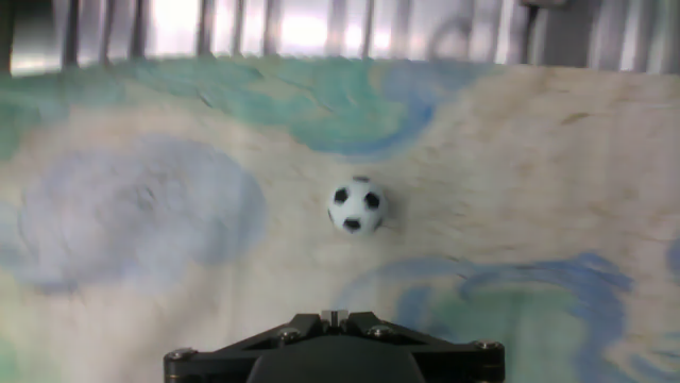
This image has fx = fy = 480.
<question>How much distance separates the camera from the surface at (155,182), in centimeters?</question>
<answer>Approx. 30.6 cm.</answer>
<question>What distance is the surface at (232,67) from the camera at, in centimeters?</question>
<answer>Approx. 30.0 cm.</answer>
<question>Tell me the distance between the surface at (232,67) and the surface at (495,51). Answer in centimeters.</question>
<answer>Approx. 16.5 cm.</answer>
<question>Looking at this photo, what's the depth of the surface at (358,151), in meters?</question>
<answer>Approx. 0.304 m.</answer>
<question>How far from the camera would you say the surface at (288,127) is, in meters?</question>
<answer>Approx. 0.303 m.</answer>
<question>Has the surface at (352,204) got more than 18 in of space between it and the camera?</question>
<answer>No.</answer>
